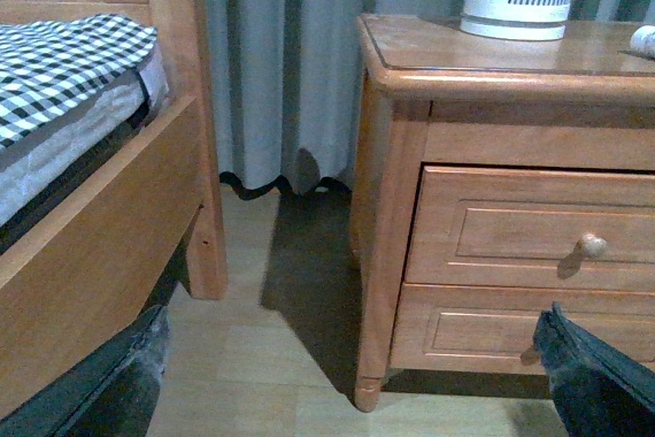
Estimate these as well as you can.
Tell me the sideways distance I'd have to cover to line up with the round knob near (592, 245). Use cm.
27.5 cm to the right.
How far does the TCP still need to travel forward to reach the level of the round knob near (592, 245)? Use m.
0.310 m.
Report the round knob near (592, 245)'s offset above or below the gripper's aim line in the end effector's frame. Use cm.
17.3 cm down.
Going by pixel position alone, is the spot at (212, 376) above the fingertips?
No.
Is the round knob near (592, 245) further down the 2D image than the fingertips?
No.
